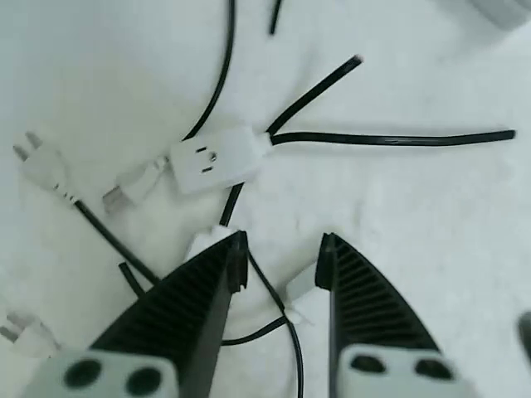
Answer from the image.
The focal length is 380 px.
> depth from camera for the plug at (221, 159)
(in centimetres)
22.0cm.
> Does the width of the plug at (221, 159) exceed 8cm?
No.
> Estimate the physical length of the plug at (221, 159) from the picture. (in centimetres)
5.9cm.
